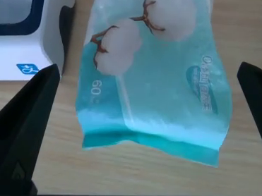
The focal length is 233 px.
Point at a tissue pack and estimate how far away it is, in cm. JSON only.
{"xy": [155, 112], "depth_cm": 15.4}
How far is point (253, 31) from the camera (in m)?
0.240
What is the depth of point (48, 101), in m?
0.106
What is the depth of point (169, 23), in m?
0.173
